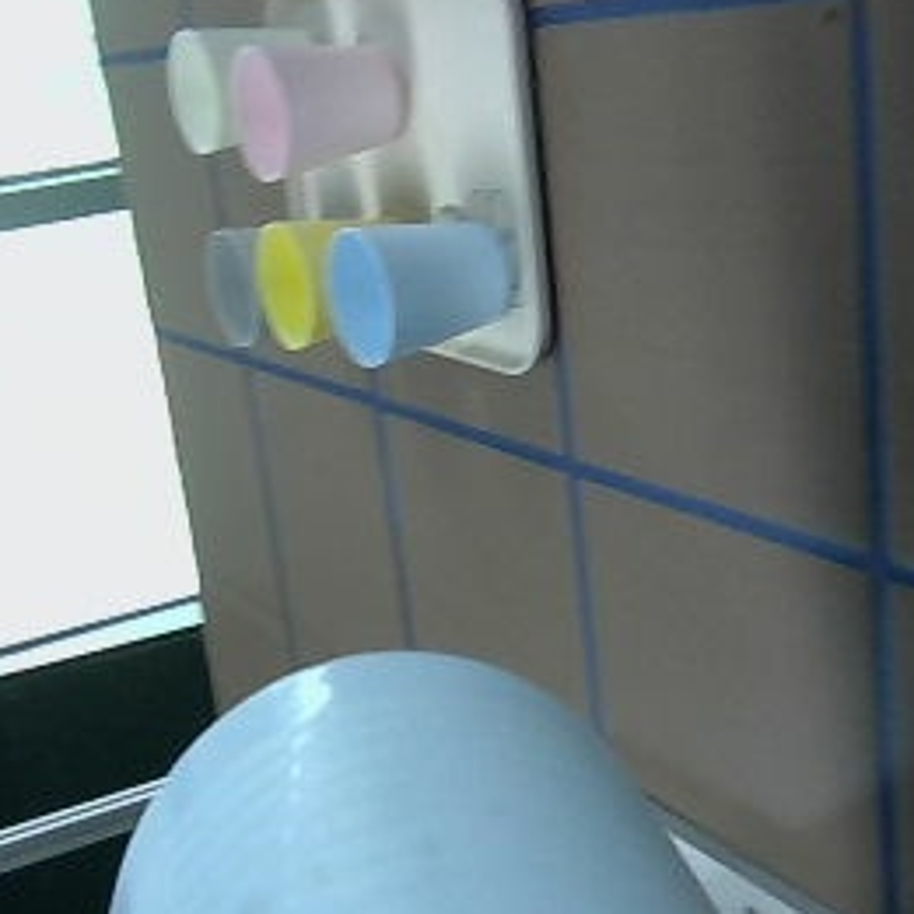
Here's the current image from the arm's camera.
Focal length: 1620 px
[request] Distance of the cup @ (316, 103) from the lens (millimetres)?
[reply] approx. 931 mm
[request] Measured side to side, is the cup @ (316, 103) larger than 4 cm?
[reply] yes
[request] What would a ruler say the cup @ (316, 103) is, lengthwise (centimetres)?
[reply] approx. 10.1 cm
